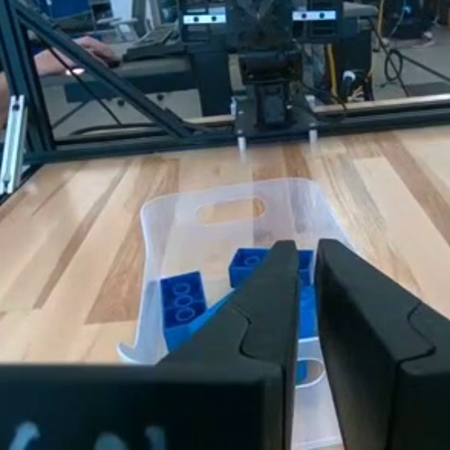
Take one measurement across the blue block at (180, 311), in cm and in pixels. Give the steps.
True size ≈ 3.0 cm
Edges: (162, 313), (205, 310)
Size in the image = sqrt((205 - 162)^2 + (313 - 310)^2) = 43 px
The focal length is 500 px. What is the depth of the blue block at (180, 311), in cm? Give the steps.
Depth = focal length * true size / size in the image = 500 * 3.0 / 43 = 34.9 cm
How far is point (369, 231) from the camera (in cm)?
47.3
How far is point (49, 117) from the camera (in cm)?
74.4
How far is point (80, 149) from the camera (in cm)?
75.1
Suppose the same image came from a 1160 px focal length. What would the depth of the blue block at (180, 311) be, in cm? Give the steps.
Depth = focal length * true size / size in the image = 1160 * 3.0 / 43 = 80.9 cm
